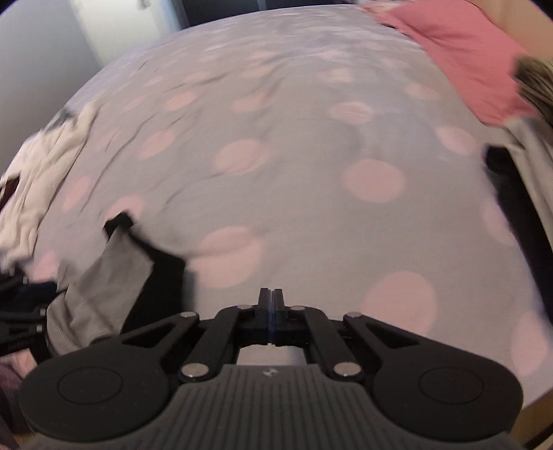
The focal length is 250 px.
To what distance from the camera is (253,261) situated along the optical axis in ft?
0.813

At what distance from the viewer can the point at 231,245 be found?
0.857 feet

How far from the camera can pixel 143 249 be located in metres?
0.249

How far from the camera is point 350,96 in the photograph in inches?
14.93

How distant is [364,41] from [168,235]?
70.4cm

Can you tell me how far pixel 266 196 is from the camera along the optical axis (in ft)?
0.943

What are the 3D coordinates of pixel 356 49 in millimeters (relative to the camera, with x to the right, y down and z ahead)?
(208, -459, 510)

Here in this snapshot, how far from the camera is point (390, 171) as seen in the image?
0.278 meters

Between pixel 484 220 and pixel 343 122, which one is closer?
pixel 484 220

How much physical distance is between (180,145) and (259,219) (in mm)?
205

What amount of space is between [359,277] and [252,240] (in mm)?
110

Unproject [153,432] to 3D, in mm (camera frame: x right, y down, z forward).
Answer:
(-23, 38, 34)

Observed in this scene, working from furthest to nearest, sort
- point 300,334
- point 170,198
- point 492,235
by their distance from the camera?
point 170,198 > point 492,235 > point 300,334

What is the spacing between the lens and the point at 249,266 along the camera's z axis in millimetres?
246

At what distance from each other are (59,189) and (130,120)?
0.220m

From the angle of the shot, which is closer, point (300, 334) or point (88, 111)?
point (300, 334)

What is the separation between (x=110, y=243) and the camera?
0.850 feet

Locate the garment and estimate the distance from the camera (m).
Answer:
(114, 277), 0.246 m
